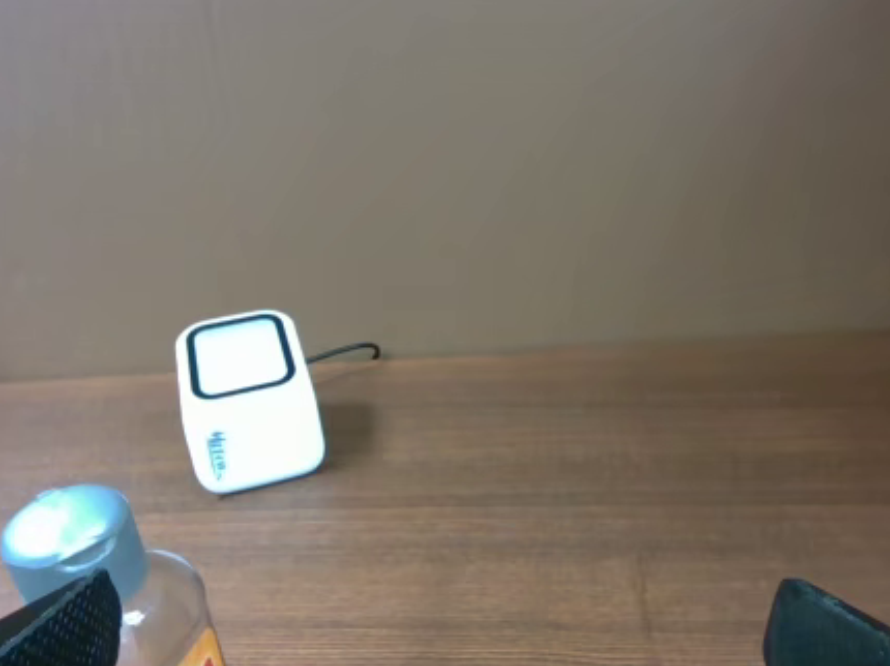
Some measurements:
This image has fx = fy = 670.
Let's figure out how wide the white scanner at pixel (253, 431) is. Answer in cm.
8.7 centimeters.
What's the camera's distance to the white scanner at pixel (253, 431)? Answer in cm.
45.0 centimeters.
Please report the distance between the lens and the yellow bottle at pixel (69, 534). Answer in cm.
16.8 centimeters.
